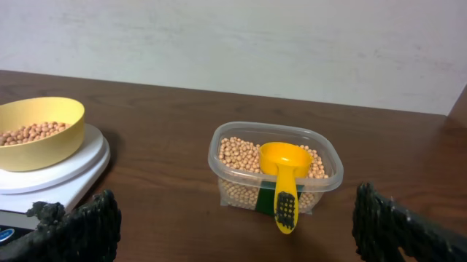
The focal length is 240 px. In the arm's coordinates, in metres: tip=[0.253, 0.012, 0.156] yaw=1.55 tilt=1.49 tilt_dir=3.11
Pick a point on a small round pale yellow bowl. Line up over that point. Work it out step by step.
Small round pale yellow bowl: at (31, 156)
Spot straight below the gripper: below the image
Offset right in the image: about -0.210 m
Offset up in the image: about 0.140 m
Image right, in the arm's axes = (cos(yaw), sin(yaw)) = (cos(1.55), sin(1.55)) = (0.021, 1.000)
Image up, in the arm's axes = (-sin(yaw), cos(yaw)) = (-1.000, 0.021)
Move = offset right * image right + offset up * image up = -0.210 * (0.021, 1.000) + 0.140 * (-1.000, 0.021) = (-0.144, -0.207) m
Target = tip + move = (0.253, 0.012) + (-0.144, -0.207) = (0.109, -0.195) m
Distance to move = sqrt((-0.144)^2 + (-0.207)^2) = 0.252 m
Lined up before moving (within 0.02 m)? 0.252 >= 0.02, so no
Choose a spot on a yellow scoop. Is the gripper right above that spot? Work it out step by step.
Yellow scoop: at (276, 164)
Spot straight below the gripper: below the image
Offset right in the image: about 0.057 m
Offset up in the image: about 0.152 m
Image right, in the arm's axes = (cos(yaw), sin(yaw)) = (cos(1.55), sin(1.55)) = (0.021, 1.000)
Image up, in the arm's axes = (-sin(yaw), cos(yaw)) = (-1.000, 0.021)
Move = offset right * image right + offset up * image up = 0.057 * (0.021, 1.000) + 0.152 * (-1.000, 0.021) = (-0.151, 0.060) m
Target = tip + move = (0.253, 0.012) + (-0.151, 0.060) = (0.102, 0.072) m
Distance to move = sqrt((-0.151)^2 + 0.060^2) = 0.162 m
Lined up (within 0.02 m)? 0.162 >= 0.02, so no
